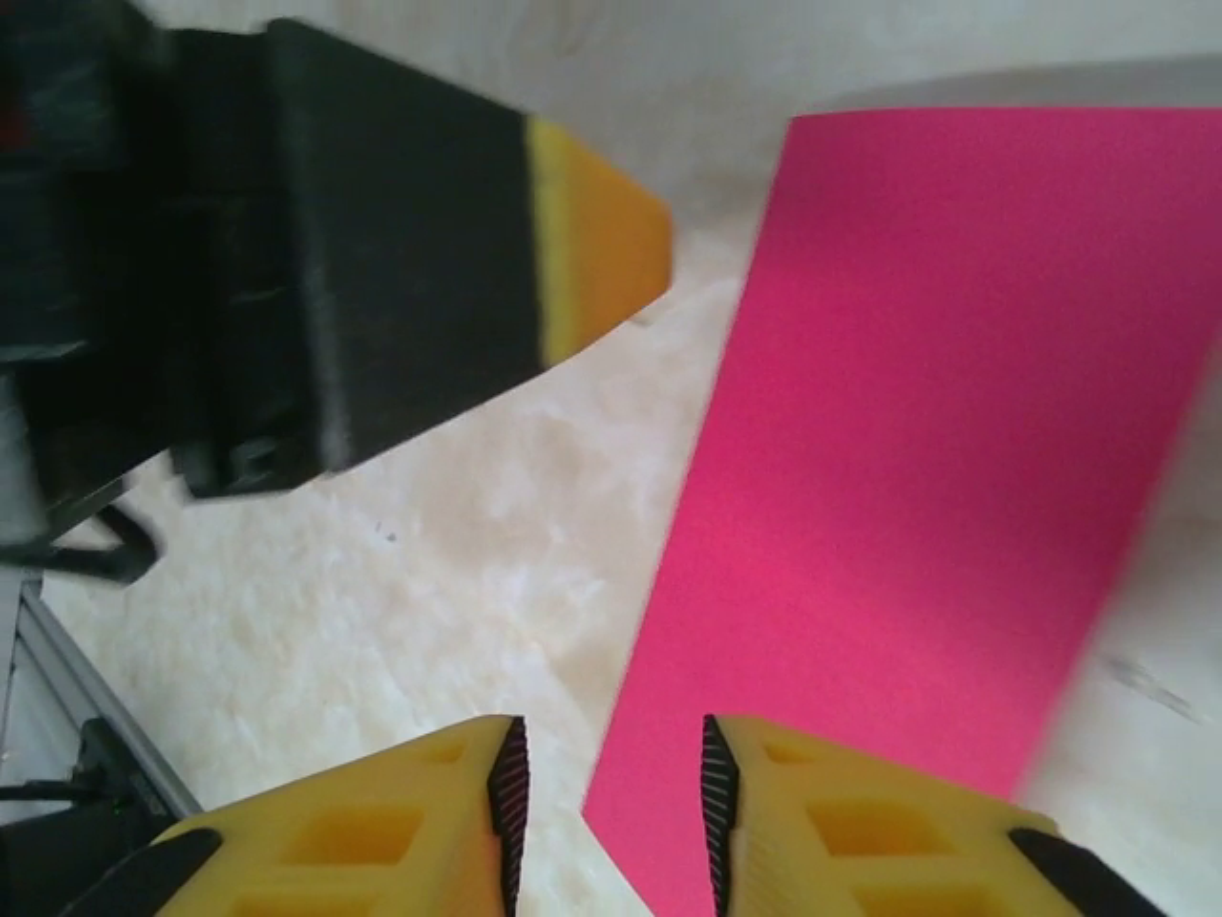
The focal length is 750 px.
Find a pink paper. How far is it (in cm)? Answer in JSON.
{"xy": [978, 323], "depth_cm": 15.3}
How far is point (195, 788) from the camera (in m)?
0.382
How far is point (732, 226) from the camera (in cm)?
19.3
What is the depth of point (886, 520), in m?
0.163
